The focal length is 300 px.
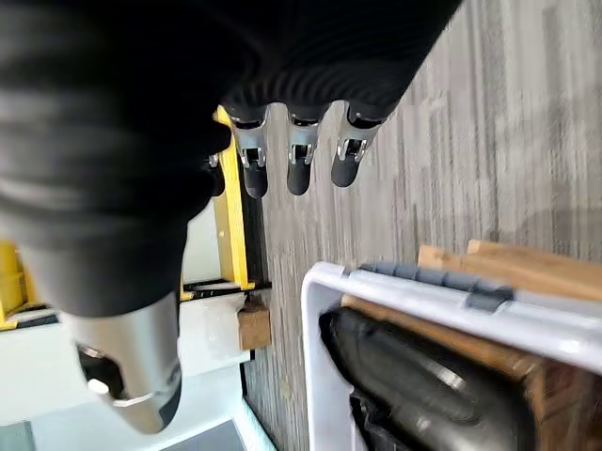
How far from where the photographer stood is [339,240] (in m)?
0.977

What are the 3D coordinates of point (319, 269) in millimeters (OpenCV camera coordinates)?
(39, 35, 355)

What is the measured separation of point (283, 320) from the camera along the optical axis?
1.451 metres

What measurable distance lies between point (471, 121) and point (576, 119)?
158 mm

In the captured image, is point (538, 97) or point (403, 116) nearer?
point (538, 97)

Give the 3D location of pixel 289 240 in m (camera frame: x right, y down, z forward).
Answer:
(0.010, 0.000, 1.276)

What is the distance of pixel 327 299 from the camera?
39.4 centimetres

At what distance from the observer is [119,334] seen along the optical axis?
64mm

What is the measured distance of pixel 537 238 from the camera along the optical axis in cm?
50.3

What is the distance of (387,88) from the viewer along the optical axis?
8.1cm

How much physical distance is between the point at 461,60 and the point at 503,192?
26.6cm

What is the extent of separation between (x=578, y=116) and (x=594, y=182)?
3.99 inches

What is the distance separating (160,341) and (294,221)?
1.142m

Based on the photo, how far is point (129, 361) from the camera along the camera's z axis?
0.225 feet

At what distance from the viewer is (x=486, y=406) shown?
7.73 inches

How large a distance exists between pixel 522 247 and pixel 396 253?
297 mm

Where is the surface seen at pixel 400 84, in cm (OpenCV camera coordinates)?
(3.0, -4.2, 8.0)

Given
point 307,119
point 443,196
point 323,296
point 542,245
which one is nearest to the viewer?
point 307,119

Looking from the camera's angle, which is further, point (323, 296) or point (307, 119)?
point (323, 296)

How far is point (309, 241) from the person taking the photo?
3.707 ft

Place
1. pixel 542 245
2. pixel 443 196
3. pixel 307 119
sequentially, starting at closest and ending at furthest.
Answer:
1. pixel 307 119
2. pixel 542 245
3. pixel 443 196

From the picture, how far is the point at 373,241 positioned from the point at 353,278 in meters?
0.575

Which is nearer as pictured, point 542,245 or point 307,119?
point 307,119
